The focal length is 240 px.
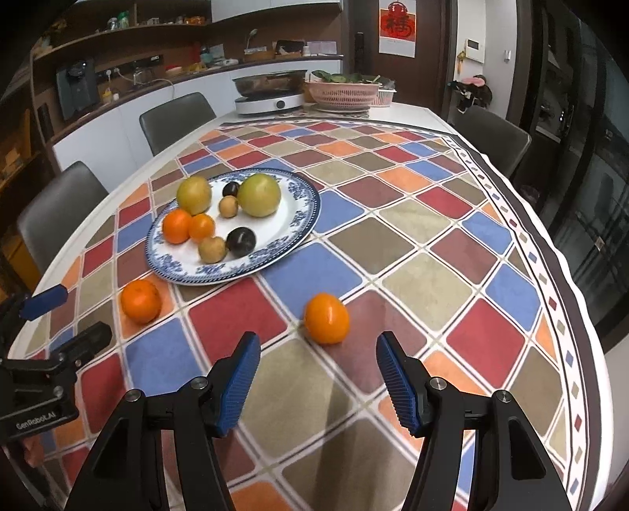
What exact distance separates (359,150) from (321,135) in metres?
0.12

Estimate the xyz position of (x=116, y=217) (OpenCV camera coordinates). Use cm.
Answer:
(-35.8, -9.5, 31.2)

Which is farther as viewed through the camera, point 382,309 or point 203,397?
point 382,309

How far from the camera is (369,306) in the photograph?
191mm

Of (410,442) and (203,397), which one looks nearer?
(203,397)

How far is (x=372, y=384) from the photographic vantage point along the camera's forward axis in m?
0.15

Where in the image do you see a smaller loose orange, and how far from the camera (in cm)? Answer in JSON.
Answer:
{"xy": [326, 318], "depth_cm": 15.6}

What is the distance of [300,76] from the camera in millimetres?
602

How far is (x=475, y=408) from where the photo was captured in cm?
6.2

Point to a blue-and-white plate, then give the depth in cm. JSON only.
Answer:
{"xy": [302, 220], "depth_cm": 24.7}

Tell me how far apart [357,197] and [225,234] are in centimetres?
16.9

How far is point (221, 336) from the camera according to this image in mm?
175

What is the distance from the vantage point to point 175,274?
20.3cm

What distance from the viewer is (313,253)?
232 millimetres

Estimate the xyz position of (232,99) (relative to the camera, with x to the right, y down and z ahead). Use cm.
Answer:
(-69.2, -138.7, 151.0)

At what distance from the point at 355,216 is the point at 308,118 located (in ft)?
1.64

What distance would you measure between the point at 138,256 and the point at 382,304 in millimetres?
284

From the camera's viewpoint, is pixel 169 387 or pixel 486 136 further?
pixel 486 136

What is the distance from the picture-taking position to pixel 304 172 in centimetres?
34.9
